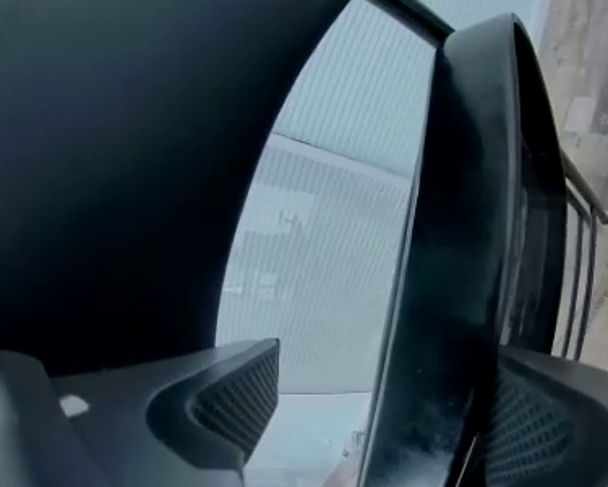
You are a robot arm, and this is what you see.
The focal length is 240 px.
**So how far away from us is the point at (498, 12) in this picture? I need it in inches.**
19.2 in

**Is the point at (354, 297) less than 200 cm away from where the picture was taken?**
yes

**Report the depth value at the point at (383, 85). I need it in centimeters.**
63.7 cm

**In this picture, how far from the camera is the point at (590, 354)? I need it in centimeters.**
33.5 cm

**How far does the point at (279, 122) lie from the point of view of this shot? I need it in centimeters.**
67.5 cm

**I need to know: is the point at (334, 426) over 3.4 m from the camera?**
no

